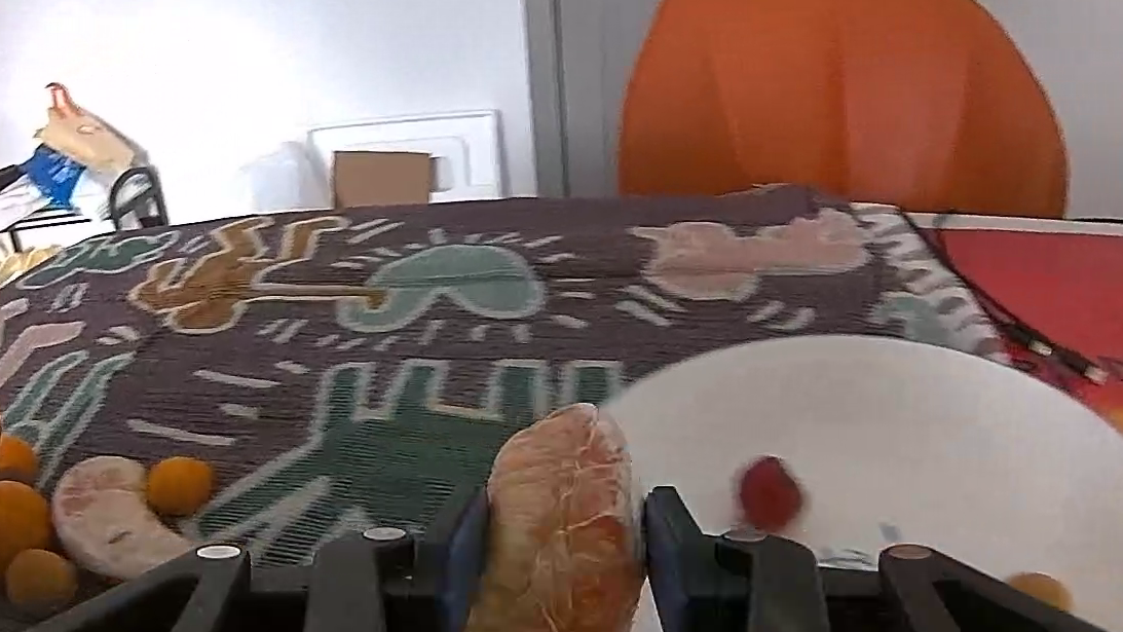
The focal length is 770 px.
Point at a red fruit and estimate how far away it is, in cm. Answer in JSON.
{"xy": [769, 491], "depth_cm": 23.7}
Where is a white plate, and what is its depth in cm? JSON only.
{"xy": [908, 399], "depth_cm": 26.8}
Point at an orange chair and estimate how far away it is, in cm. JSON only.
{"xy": [841, 101], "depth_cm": 75.9}
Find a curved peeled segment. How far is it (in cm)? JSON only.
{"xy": [112, 530], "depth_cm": 23.9}
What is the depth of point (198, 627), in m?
0.07
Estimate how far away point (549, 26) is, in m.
1.62
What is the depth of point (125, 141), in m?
1.74
